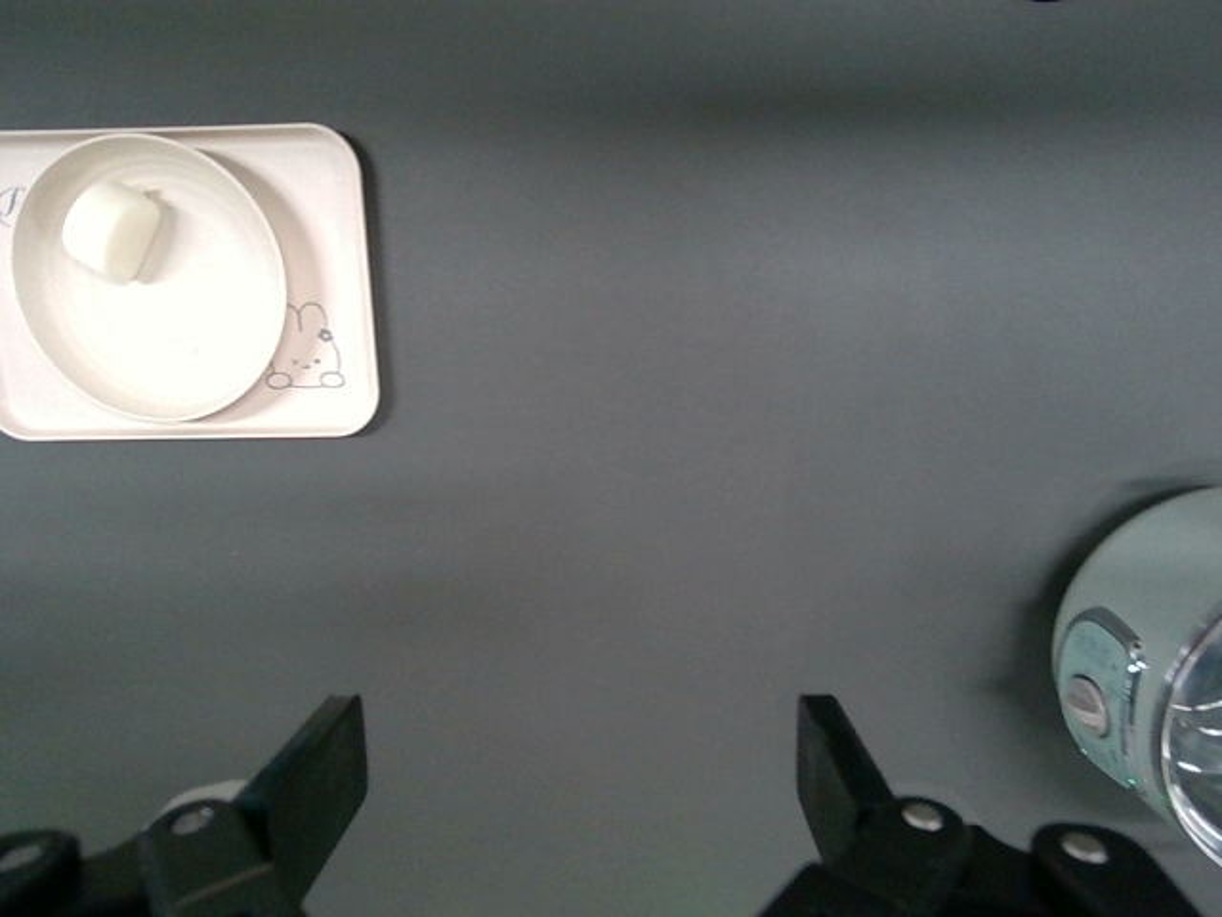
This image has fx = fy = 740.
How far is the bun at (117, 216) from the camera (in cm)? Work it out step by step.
Real span ≈ 6.3 cm
Edge pixels: (92, 267), (132, 187)
Span in the image = √((132 - 92)² + (267 - 187)²) = 89 px
Distance from the camera = focal length · real span / span in the image = 740 · 6.3 / 89 = 52.4 cm
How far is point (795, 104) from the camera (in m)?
0.507
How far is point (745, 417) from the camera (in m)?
0.554
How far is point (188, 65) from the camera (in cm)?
51.4
